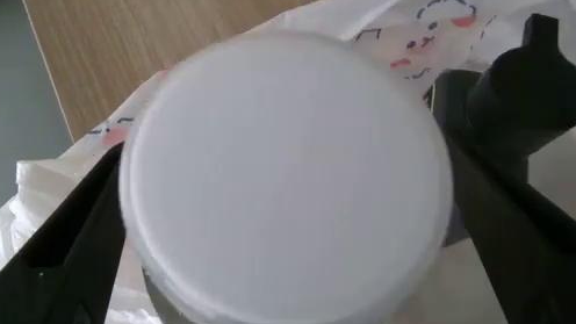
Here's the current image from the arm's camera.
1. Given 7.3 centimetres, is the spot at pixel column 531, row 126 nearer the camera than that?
no
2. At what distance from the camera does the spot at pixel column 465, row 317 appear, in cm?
~19.6 centimetres
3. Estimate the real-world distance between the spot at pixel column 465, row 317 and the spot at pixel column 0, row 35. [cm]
~137.6 centimetres
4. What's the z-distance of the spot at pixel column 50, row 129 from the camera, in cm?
~97.3 centimetres
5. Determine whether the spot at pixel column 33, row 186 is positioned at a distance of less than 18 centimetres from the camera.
yes
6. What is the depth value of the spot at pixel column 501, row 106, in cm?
~12.0 centimetres
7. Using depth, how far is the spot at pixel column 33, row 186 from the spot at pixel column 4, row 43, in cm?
~127.1 centimetres
